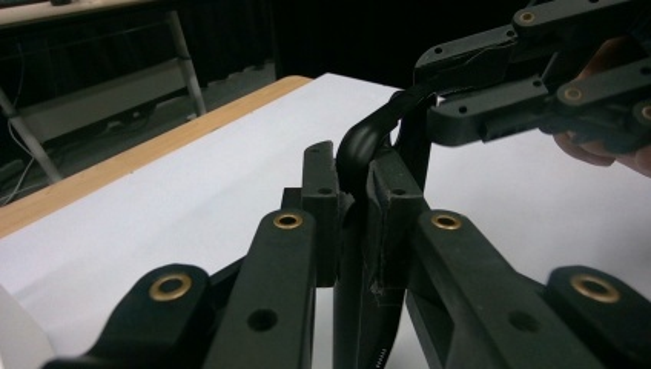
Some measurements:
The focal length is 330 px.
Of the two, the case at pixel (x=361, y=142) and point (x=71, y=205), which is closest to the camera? case at pixel (x=361, y=142)
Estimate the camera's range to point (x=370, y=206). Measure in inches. 3.8
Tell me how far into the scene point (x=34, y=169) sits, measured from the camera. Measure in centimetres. 162.8
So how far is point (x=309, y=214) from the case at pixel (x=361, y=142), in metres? 0.033
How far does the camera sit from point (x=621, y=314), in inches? 2.1
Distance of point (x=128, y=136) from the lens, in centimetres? 187.6
